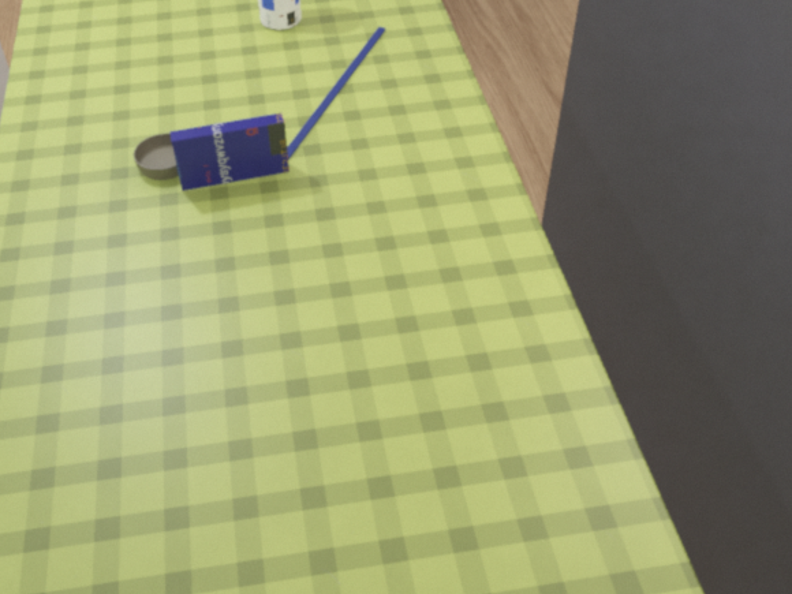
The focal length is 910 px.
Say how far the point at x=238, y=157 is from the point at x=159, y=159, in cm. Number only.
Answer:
10
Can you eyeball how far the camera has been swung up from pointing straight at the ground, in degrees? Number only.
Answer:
42
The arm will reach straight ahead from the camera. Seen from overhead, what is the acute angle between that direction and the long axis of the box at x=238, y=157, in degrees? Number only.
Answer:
74
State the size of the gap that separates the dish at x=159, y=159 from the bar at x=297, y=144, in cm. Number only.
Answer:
10
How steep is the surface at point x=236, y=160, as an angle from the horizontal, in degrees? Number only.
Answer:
90
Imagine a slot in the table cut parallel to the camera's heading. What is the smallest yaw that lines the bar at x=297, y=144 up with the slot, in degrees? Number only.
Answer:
21
